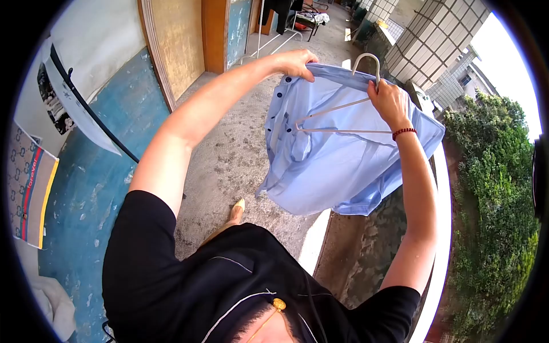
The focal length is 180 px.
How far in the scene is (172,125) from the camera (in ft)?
0.642

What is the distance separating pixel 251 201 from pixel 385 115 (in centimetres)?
122.6

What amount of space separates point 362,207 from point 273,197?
1.344 ft

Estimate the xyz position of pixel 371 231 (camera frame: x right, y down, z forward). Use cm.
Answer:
(82.0, 47.0, 132.9)

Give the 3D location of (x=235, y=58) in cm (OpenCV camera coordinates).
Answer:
(-53.6, -150.0, 179.3)

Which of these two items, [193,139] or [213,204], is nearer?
[193,139]

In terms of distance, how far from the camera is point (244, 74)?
23.7cm

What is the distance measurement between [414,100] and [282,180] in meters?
1.330

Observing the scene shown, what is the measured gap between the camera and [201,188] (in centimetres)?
134.7

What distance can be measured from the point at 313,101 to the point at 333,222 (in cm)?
130.2

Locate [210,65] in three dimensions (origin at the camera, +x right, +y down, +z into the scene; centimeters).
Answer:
(-77.5, -130.4, 162.3)

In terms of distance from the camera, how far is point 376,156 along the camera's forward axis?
46.1 centimetres

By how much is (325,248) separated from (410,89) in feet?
5.385

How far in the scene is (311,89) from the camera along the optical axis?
0.377 metres

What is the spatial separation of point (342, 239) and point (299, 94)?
56.48 inches

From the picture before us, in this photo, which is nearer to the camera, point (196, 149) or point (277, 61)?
point (277, 61)

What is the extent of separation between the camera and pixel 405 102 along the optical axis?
26.1cm

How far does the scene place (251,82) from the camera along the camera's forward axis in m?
0.251

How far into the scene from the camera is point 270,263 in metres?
0.287

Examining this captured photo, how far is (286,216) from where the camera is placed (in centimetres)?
144.6

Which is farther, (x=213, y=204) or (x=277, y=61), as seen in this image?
(x=213, y=204)
